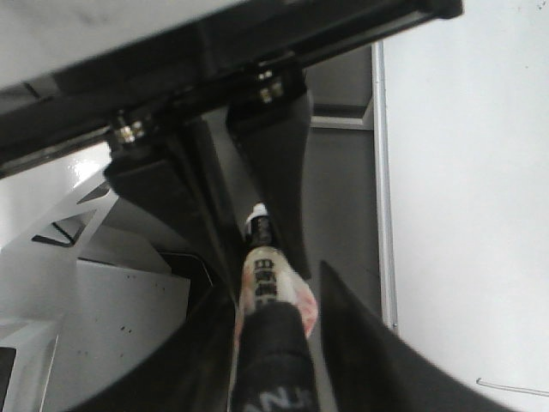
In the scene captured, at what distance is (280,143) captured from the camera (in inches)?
4.99

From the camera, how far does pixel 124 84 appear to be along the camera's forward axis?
0.099 metres

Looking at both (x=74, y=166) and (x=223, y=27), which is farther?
(x=74, y=166)

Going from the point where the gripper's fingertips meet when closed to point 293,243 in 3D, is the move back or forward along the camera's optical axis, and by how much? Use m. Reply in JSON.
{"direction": "forward", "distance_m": 0.041}

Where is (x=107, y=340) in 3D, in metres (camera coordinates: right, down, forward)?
(-0.235, 0.206, 0.609)

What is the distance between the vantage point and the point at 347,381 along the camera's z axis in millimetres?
85

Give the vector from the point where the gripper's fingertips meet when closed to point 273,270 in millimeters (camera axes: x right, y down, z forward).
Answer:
(-3, -9, 13)

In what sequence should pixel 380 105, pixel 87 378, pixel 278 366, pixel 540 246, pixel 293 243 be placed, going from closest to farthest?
pixel 278 366 → pixel 293 243 → pixel 540 246 → pixel 380 105 → pixel 87 378

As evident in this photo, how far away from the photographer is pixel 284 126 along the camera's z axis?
0.401ft

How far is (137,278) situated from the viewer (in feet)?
2.294

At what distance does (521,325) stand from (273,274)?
270mm

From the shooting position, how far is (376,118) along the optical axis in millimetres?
488

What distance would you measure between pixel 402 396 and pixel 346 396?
0.027 m

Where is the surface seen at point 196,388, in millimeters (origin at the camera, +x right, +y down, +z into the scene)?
(-12, 31, 68)

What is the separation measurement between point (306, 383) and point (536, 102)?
13.88 inches

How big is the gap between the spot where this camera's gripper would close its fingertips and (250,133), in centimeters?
5.1

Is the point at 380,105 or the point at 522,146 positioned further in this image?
the point at 380,105

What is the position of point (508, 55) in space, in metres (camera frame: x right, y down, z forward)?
(0.206, -0.123, 0.371)

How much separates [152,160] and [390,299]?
1.134ft

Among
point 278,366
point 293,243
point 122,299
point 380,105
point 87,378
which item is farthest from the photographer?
point 122,299

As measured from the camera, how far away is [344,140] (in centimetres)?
119.9

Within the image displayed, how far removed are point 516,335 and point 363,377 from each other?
11.91 inches

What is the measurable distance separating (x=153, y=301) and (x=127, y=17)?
2.371 feet

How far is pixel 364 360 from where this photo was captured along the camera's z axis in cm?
7.4

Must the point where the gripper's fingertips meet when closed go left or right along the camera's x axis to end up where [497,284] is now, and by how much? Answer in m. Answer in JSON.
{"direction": "right", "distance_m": 0.174}

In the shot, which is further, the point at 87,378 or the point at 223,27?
the point at 87,378

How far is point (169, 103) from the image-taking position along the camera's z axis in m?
0.110
